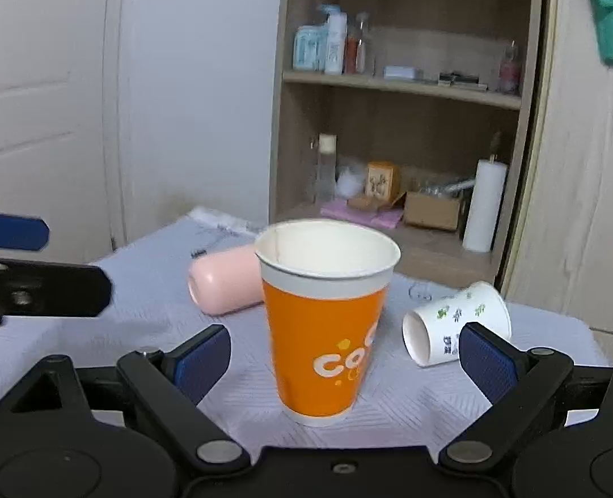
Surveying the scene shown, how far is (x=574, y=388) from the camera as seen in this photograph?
0.078m

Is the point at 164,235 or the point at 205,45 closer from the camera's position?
the point at 164,235

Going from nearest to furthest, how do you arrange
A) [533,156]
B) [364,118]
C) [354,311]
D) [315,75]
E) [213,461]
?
[213,461] → [354,311] → [533,156] → [315,75] → [364,118]

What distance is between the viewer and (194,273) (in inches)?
15.77

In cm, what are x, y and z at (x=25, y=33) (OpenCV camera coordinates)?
(-85.3, -62.1, 94.6)

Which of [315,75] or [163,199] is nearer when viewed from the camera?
[315,75]

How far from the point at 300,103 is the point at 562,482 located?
2.919ft

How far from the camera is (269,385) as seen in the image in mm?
334

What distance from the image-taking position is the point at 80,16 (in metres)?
1.091

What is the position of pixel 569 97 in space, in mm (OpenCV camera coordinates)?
(383, -222, 514)

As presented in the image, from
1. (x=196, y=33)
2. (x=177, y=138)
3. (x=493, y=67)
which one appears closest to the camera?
(x=493, y=67)

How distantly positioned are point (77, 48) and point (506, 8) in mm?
1250

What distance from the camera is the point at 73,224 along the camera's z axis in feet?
4.366

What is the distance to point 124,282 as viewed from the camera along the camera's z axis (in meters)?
0.462

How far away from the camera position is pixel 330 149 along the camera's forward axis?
3.034ft

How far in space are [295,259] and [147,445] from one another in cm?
21.0

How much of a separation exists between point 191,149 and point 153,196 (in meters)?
0.258

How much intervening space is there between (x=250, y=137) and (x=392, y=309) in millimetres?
918

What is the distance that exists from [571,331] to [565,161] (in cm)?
28.7

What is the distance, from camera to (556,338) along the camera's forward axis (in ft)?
1.278

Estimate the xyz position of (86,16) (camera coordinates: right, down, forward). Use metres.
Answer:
(-0.738, -0.745, 1.111)

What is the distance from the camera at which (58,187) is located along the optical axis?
123.8cm

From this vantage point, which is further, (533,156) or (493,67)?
(493,67)
